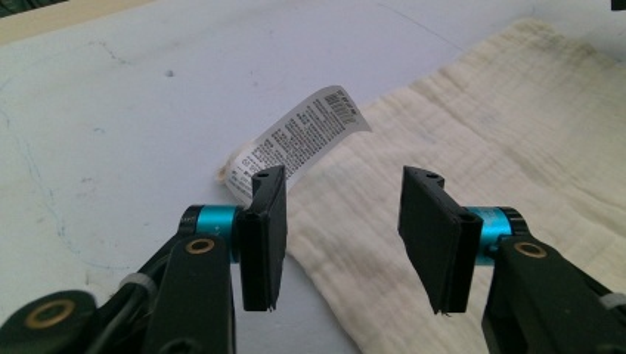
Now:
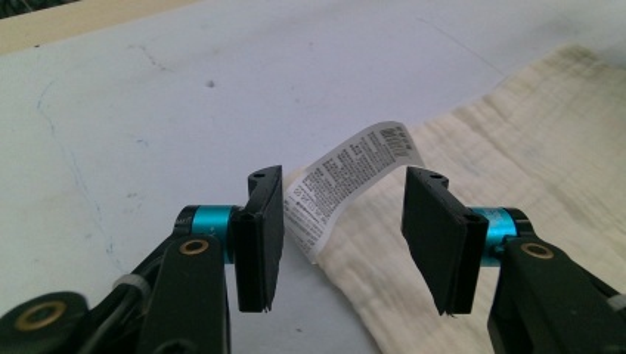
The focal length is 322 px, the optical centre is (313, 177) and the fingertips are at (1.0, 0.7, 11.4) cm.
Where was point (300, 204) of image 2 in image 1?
[248, 173]
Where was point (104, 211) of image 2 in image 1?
[56, 196]
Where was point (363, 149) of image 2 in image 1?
[311, 118]
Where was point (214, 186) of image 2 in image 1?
[171, 168]
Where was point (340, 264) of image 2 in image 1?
[292, 232]
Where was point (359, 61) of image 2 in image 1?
[318, 44]
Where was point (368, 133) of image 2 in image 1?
[313, 101]
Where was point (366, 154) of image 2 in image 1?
[315, 122]
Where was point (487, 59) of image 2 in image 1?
[446, 37]
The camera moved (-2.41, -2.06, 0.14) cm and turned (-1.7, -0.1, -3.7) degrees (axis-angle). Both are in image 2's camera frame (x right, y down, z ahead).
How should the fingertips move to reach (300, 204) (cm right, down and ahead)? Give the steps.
In image 1: (248, 173)
Lens distortion: small
Without the rotation = (248, 173) rotated by (1.7, 0.1, 3.7) degrees = (249, 159)
Shift in x = 249 - 300 = -51 px
Pixels from centre = 249 - 313 = -64 px
Depth = (focal length · move right - pixels from centre · move ahead) / shift = (322 · (-2.41) - (-64) · 0.14) / (-51) = (-776.02 - (-8.96)) / (-51) = -767.06 / (-51) = 15.0 cm
Right of the camera = (x - centre x) · depth / focal length = (300 - 313) · 15.0 / 322 = -0.6 cm
Down from the camera = (y - centre y) · depth / focal length = (204 - 177) · 15.0 / 322 = 1.3 cm
Offset = (right, down, depth) - fingertips = (-0.6, 1.3, 15.0) - (1.0, 0.7, 11.4) = (-1.6, 0.6, 3.6) cm
Would closing now pinch that exact spot? no
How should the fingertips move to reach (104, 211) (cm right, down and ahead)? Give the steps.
In image 1: (56, 196)
Lens distortion: small
Without the rotation = (56, 196) rotated by (1.7, 0.1, 3.7) degrees = (57, 170)
Shift in x = 57 - 104 = -47 px
Pixels from centre = 57 - 313 = -256 px
Depth = (focal length · move right - pixels from centre · move ahead) / shift = (322 · (-2.41) - (-256) · 0.14) / (-47) = (-776.02 - (-35.84)) / (-47) = -740.18 / (-47) = 15.7 cm
Right of the camera = (x - centre x) · depth / focal length = (104 - 313) · 15.7 / 322 = -10.2 cm
Down from the camera = (y - centre y) · depth / focal length = (211 - 177) · 15.7 / 322 = 1.7 cm
Offset = (right, down, depth) - fingertips = (-10.2, 1.7, 15.7) - (1.0, 0.7, 11.4) = (-11.2, 1.0, 4.3) cm
Would closing now pinch that exact spot? no
